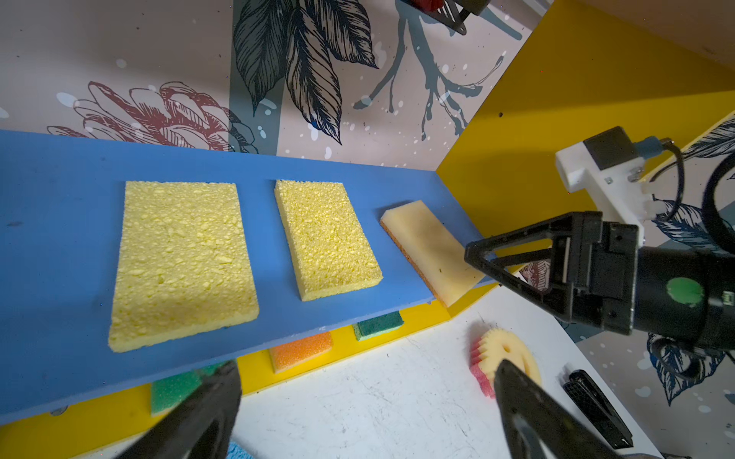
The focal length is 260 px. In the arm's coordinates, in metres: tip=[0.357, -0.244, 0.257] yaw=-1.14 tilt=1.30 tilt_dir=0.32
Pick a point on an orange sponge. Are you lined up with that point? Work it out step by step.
Orange sponge: pixel (289, 354)
Where the gripper would land, going straight down: (298, 432)
Offset right in the picture ≈ 0.000 m
Offset up in the picture ≈ 0.083 m
Picture right, in the arm's axes = (cos(yaw), sin(yaw)) = (cos(-1.14), sin(-1.14)) = (0.418, -0.909)
Picture up, in the arm's axes = (-sin(yaw), cos(yaw)) = (0.909, 0.418)
Move = offset right * picture right + offset up * picture up = 0.000 * (0.418, -0.909) + 0.083 * (0.909, 0.418) = (0.075, 0.035) m
Goal = tip + move = (0.357, -0.244) + (0.075, 0.035) = (0.432, -0.209) m
Distance to move = sqrt(0.075^2 + 0.035^2) = 0.083 m
Lined up (within 0.02 m)? 0.083 >= 0.02, so no
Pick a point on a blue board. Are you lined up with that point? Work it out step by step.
Blue board: pixel (62, 176)
Where the gripper would land, going straight down: (298, 432)
Offset right in the picture ≈ -0.207 m
Offset up in the picture ≈ 0.134 m
Picture right, in the arm's axes = (cos(yaw), sin(yaw)) = (cos(-1.14), sin(-1.14)) = (0.418, -0.909)
Picture up, in the arm's axes = (-sin(yaw), cos(yaw)) = (0.909, 0.418)
Move = offset right * picture right + offset up * picture up = -0.207 * (0.418, -0.909) + 0.134 * (0.909, 0.418) = (0.035, 0.244) m
Goal = tip + move = (0.357, -0.244) + (0.035, 0.244) = (0.392, 0.000) m
Distance to move = sqrt(0.035^2 + 0.244^2) = 0.246 m
Lined up (within 0.02 m)? 0.246 >= 0.02, so no
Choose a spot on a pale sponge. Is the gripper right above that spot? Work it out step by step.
Pale sponge: pixel (185, 285)
Where the gripper would land, going straight down: (298, 432)
Offset right in the picture ≈ -0.092 m
Offset up in the picture ≈ 0.064 m
Picture right, in the arm's axes = (cos(yaw), sin(yaw)) = (cos(-1.14), sin(-1.14)) = (0.418, -0.909)
Picture up, in the arm's axes = (-sin(yaw), cos(yaw)) = (0.909, 0.418)
Move = offset right * picture right + offset up * picture up = -0.092 * (0.418, -0.909) + 0.064 * (0.909, 0.418) = (0.020, 0.110) m
Goal = tip + move = (0.357, -0.244) + (0.020, 0.110) = (0.377, -0.134) m
Distance to move = sqrt(0.020^2 + 0.110^2) = 0.112 m
Lined up (within 0.02 m)? 0.112 >= 0.02, so no
